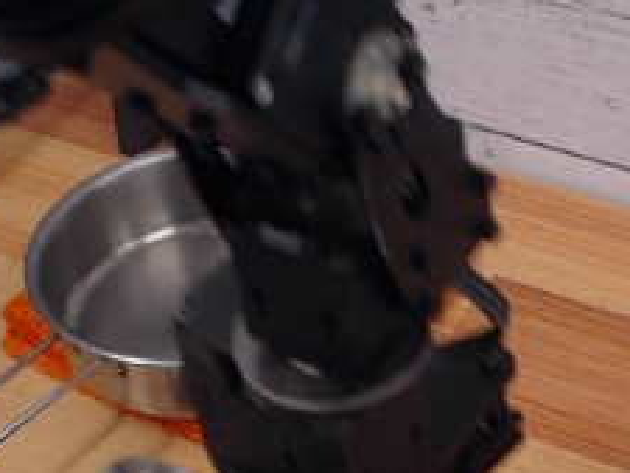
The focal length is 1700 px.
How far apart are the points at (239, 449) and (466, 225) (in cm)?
7.7
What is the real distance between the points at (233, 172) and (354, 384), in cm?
4.7
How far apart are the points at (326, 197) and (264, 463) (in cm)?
7.3
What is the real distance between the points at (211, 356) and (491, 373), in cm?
7.2
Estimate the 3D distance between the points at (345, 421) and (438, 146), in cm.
6.1
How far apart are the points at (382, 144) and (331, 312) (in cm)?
4.3
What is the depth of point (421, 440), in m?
0.37
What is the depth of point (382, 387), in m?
0.33
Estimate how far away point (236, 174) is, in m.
0.33
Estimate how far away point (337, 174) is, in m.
0.32
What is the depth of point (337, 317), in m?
0.32
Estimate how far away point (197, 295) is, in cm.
35.6
